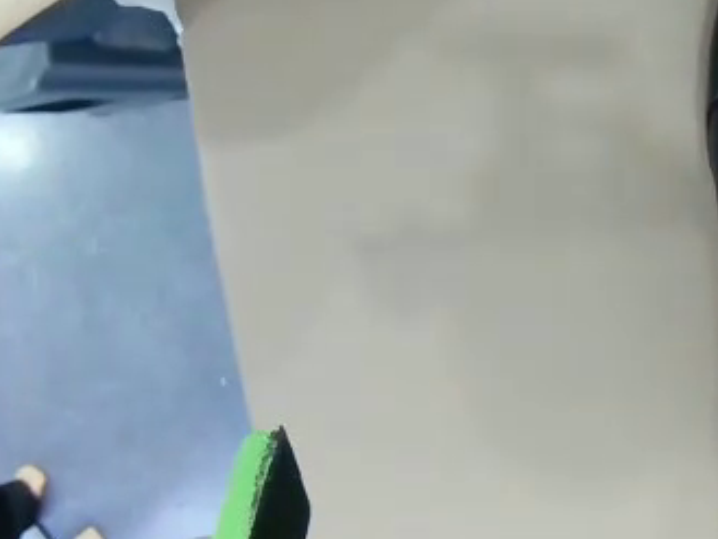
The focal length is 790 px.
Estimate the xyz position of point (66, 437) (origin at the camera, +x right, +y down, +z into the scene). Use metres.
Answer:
(-0.699, 0.407, 1.787)

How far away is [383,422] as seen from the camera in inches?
16.82

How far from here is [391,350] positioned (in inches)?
16.29

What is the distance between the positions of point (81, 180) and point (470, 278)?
134.3cm

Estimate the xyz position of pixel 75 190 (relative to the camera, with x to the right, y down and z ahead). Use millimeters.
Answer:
(-591, -157, 1575)

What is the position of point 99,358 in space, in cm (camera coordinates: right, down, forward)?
(-57.1, 20.1, 167.8)

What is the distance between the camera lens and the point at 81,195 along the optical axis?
157.4 centimetres

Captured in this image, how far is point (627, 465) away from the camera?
0.39 meters

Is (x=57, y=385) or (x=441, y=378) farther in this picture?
(x=57, y=385)

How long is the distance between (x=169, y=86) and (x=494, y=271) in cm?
102.7

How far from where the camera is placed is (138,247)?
5.109 feet

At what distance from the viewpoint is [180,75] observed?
1266mm

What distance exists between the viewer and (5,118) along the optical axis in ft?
5.22

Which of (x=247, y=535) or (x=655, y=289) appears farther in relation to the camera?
(x=655, y=289)

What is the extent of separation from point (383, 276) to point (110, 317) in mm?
1346

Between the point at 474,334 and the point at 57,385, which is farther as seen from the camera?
the point at 57,385

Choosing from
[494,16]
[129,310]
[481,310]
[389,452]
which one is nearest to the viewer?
[494,16]

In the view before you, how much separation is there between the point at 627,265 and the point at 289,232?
6.81 inches

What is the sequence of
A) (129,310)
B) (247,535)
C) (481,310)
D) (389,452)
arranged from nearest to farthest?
(247,535), (481,310), (389,452), (129,310)

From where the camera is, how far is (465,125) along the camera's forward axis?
14.62 inches

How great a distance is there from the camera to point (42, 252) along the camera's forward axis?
165.0 cm

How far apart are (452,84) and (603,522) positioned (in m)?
0.25

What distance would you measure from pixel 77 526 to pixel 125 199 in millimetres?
902
